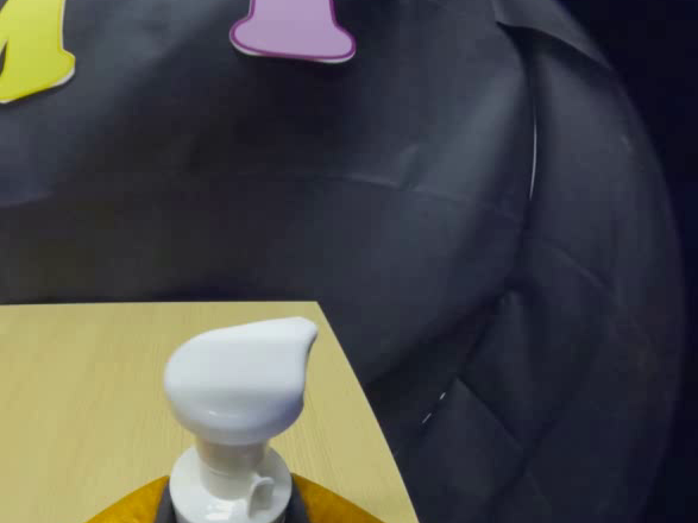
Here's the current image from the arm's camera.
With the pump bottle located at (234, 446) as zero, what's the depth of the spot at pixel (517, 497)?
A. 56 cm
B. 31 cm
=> A. 56 cm
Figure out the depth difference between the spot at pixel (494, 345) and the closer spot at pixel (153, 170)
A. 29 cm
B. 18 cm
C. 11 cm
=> A. 29 cm
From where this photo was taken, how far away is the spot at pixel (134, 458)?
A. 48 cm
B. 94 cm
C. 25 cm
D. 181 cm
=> C. 25 cm
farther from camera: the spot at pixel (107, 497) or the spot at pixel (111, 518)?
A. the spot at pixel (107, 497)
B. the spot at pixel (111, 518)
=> A. the spot at pixel (107, 497)
